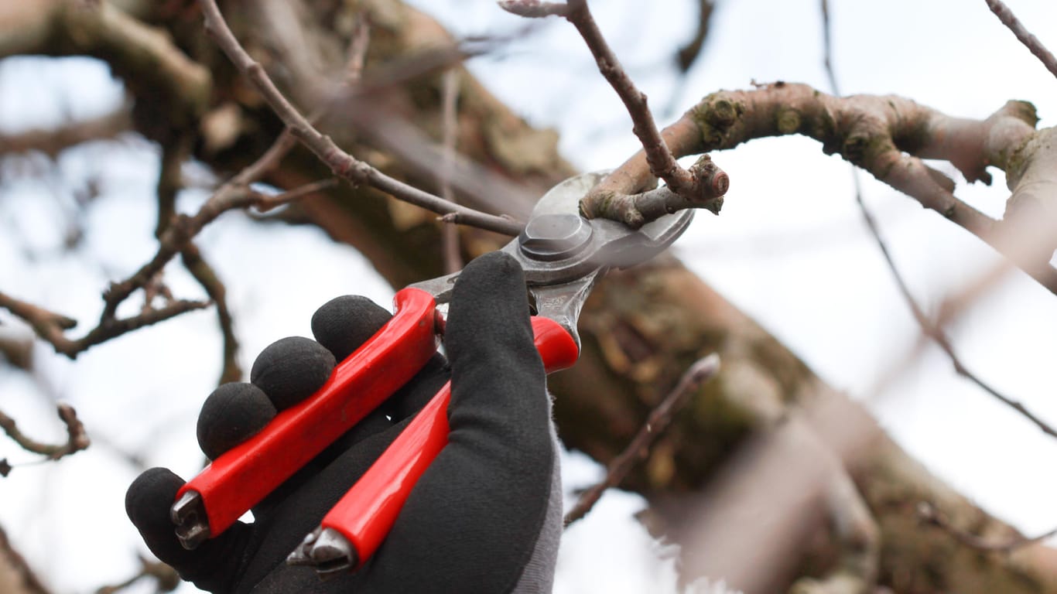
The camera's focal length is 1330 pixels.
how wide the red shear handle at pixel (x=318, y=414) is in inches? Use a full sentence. To grasp the red shear handle at pixel (x=318, y=414), the gripper must open about 0.6 inches.
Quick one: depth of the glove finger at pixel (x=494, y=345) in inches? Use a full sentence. Seen from the camera, the glove finger at pixel (x=494, y=345) lies at a depth of 16.5 inches.
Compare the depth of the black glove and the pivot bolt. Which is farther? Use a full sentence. In terms of distance to the camera, between the black glove and the pivot bolt the larger belongs to the pivot bolt.
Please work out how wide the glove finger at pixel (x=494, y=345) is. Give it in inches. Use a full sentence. The physical width of the glove finger at pixel (x=494, y=345) comes out to 1.1 inches.
